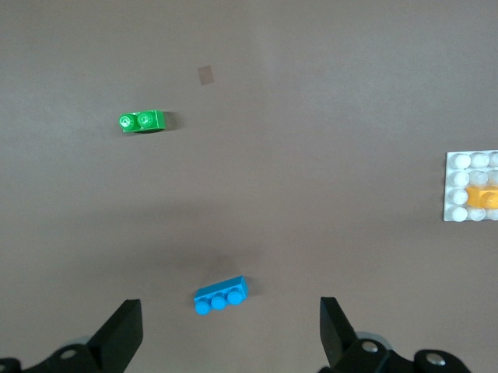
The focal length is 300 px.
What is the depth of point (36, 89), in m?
0.545
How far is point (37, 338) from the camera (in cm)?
63.5
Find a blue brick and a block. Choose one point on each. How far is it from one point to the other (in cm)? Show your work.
Blue brick: at (222, 294), depth ≈ 55.3 cm
Block: at (484, 198), depth ≈ 52.2 cm
Difference in the image plane ≈ 49.4 cm
Depth difference = 55.3 - 52.2 = 3.1 cm
Total distance = √(difference in the image plane² + depth difference²) = √(49.4² + 3.1²) = 49.5 cm
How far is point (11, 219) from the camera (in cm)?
59.1
